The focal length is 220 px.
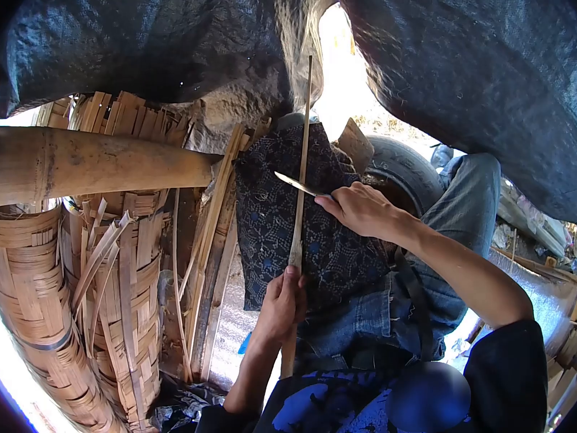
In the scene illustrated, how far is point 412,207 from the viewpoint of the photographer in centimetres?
66.2

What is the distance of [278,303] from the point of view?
29.2 centimetres

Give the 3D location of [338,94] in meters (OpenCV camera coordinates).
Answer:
(0.228, -0.563, 0.897)

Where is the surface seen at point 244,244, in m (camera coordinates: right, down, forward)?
(-0.081, 0.052, 0.404)

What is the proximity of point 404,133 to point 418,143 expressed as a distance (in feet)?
0.305

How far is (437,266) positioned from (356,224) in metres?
0.137

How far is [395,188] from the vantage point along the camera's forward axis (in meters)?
0.707

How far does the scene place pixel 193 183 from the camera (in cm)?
41.7

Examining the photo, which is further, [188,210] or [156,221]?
[188,210]

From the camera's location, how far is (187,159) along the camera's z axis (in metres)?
0.372

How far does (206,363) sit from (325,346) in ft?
1.722

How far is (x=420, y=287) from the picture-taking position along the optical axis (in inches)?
12.30

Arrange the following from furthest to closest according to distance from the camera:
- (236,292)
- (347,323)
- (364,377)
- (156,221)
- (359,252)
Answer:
1. (236,292)
2. (156,221)
3. (359,252)
4. (347,323)
5. (364,377)

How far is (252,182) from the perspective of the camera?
1.276 feet

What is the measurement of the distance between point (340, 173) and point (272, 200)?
0.433 feet

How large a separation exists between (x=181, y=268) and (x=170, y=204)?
7.41 inches

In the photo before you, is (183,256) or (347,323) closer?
(347,323)

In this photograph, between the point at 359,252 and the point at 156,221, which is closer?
the point at 359,252

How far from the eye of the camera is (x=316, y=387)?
214 millimetres

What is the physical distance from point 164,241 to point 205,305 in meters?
0.236

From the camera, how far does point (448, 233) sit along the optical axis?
0.335 metres

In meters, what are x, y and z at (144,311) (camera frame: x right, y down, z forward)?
(-0.373, 0.249, 0.446)

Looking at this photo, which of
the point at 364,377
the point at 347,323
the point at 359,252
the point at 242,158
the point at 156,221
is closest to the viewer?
the point at 364,377
